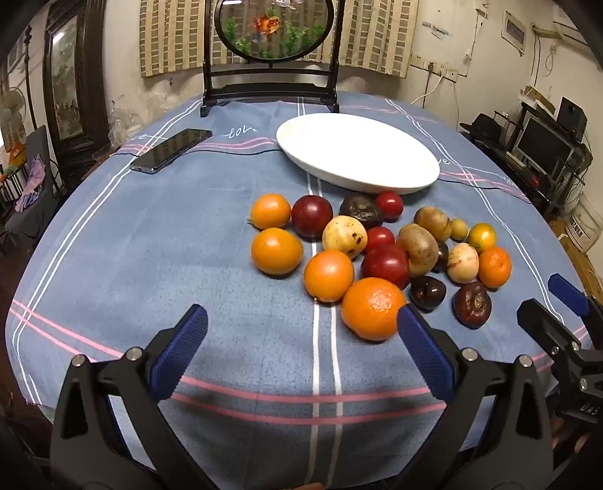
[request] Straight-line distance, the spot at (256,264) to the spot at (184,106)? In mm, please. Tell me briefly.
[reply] Somewhere around 572 mm.
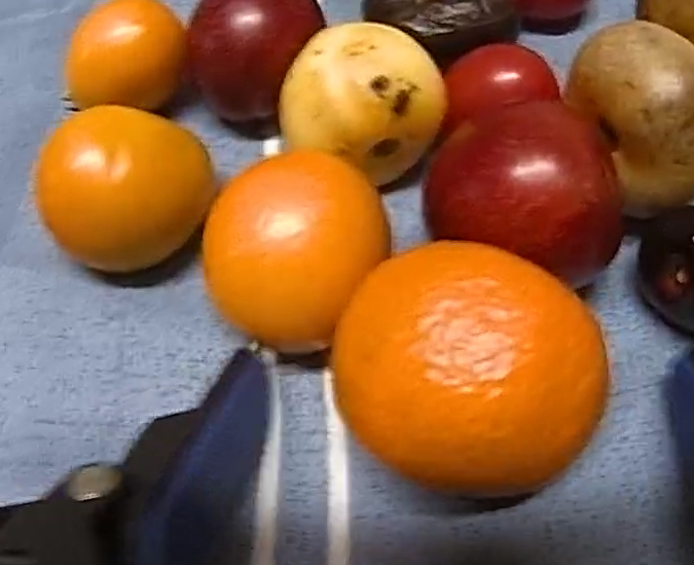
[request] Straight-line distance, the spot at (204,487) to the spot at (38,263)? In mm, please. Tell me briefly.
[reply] Somewhere around 85 mm.
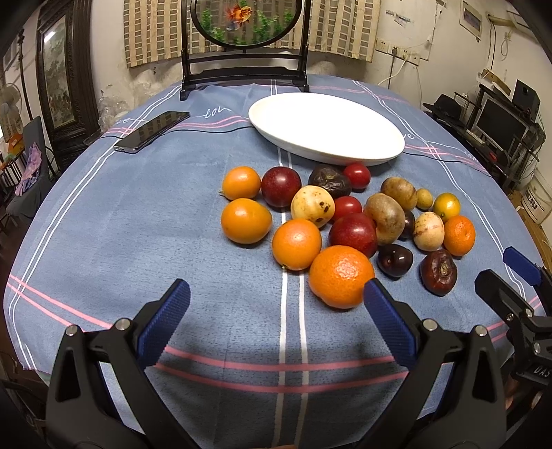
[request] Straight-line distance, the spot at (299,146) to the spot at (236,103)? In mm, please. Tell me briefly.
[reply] Somewhere around 265 mm.
